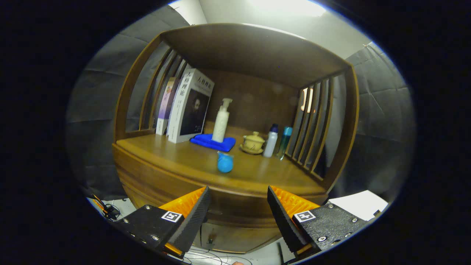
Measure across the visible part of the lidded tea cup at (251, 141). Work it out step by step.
Real size ≈ 7.6 cm
Edge pixels: (243, 139), (263, 145)
Size in the image = √((263 − 243)² + (145 − 139)²) = 21 px
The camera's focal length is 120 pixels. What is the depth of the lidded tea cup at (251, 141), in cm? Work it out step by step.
Distance from the camera = focal length × real size / size in the image = 120 × 7.6 / 21 = 43.4 cm
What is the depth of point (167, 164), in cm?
19.9
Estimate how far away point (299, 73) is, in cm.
33.1
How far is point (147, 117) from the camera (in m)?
0.30
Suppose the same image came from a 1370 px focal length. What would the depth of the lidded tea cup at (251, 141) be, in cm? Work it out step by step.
Distance from the camera = focal length × real size / size in the image = 1370 × 7.6 / 21 = 495.8 cm
